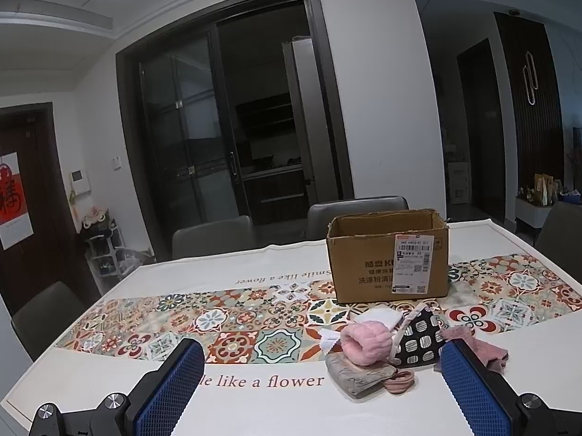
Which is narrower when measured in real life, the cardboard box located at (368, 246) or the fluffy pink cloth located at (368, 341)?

the fluffy pink cloth

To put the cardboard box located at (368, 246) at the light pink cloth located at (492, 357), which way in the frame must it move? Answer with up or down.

down

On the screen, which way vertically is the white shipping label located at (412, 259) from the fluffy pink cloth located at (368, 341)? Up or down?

up

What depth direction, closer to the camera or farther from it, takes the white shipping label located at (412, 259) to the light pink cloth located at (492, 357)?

closer

